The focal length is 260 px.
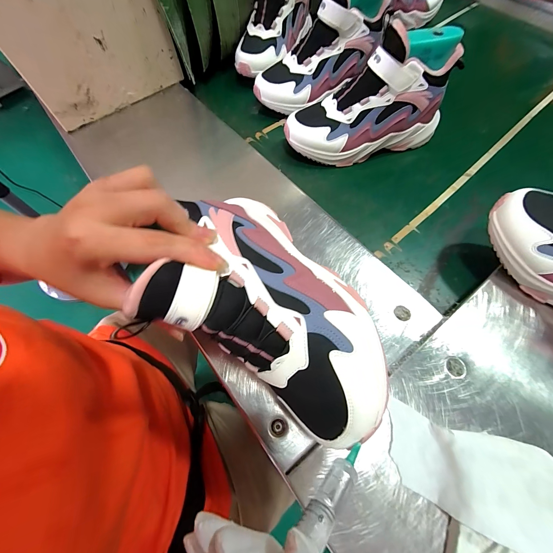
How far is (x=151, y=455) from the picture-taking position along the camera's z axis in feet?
1.002

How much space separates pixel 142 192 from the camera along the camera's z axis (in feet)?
0.547

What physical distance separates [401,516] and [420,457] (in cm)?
5.0

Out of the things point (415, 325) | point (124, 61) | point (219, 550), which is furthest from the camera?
point (124, 61)

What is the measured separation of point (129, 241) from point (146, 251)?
0.011 meters

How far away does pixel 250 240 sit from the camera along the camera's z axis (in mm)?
231

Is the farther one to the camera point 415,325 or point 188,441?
point 188,441

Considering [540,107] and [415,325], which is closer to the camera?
[415,325]

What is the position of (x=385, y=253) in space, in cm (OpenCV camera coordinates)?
(15.6, -3.3, 37.6)

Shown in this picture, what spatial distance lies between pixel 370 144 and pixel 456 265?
0.233 meters

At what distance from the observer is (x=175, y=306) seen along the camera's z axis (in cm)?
16.9

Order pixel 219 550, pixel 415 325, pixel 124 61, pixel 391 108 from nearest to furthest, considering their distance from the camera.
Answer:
pixel 219 550 → pixel 415 325 → pixel 391 108 → pixel 124 61

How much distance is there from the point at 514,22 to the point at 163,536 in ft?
3.985

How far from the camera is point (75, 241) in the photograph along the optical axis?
0.513 ft

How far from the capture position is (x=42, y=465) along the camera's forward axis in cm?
17.2

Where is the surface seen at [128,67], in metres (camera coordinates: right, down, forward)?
(-0.257, -0.361, 0.455)

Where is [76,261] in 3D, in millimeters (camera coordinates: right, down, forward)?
(-125, -10, 164)

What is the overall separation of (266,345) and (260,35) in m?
0.607

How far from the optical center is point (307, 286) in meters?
0.219

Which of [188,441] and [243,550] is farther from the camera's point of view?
[188,441]

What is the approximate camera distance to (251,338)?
195 mm

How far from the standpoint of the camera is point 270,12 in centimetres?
50.0

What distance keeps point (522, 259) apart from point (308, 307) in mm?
263
